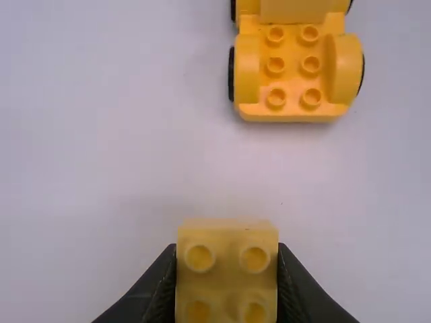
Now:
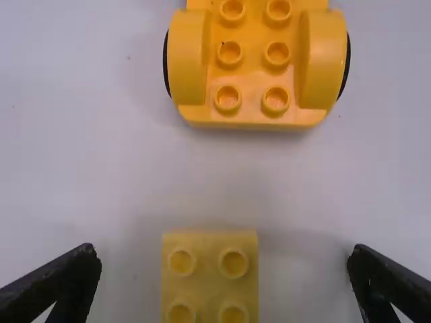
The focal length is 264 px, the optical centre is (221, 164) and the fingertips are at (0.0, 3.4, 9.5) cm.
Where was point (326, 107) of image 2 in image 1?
[348, 102]
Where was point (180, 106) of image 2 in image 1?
[241, 104]
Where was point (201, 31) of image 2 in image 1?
[258, 49]
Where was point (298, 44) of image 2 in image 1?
[325, 58]
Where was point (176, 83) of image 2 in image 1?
[239, 87]
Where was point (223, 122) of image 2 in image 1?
[272, 115]
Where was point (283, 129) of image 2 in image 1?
[316, 119]
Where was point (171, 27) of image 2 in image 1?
[236, 47]
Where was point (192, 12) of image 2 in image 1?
[249, 36]
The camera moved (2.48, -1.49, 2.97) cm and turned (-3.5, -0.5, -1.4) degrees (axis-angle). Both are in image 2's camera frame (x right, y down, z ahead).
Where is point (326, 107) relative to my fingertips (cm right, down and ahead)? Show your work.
In image 1: (348, 102)
Lens distortion: small
Without the rotation = (348, 102) rotated by (3.5, 0.5, 1.4) degrees = (355, 88)
Shift in x = 355 - 326 = 29 px
Pixels from centre = 355 - 221 = 134 px
Depth = (focal length · move right - pixels from centre · move ahead) / shift = (264 · 2.48 - 134 · 2.97) / 29 = (654.72 - 397.98) / 29 = 256.74 / 29 = 8.9 cm
Right of the camera = (x - centre x) · depth / focal length = (326 - 221) · 8.9 / 264 = 3.5 cm
Down from the camera = (y - centre y) · depth / focal length = (107 - 164) · 8.9 / 264 = -1.9 cm
From the fingertips = (right, down, depth) - fingertips = (3.5, -1.9, 8.9) - (0.0, 3.4, 9.5) = (3.5, -5.3, -0.6) cm
Is that point where the fingertips would close? no
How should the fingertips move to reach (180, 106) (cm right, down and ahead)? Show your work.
In image 1: (241, 104)
Lens distortion: small
Without the rotation = (241, 104) rotated by (3.5, 0.5, 1.4) degrees = (245, 87)
Shift in x = 245 - 180 = 65 px
Pixels from centre = 245 - 221 = 24 px
Depth = (focal length · move right - pixels from centre · move ahead) / shift = (264 · 2.48 - 24 · 2.97) / 65 = (654.72 - 71.28) / 65 = 583.44 / 65 = 9.0 cm
Right of the camera = (x - centre x) · depth / focal length = (180 - 221) · 9.0 / 264 = -1.4 cm
Down from the camera = (y - centre y) · depth / focal length = (106 - 164) · 9.0 / 264 = -2.0 cm
From the fingertips = (right, down, depth) - fingertips = (-1.4, -2.0, 9.0) - (0.0, 3.4, 9.5) = (-1.4, -5.4, -0.5) cm
Is that point where the fingertips would close? no
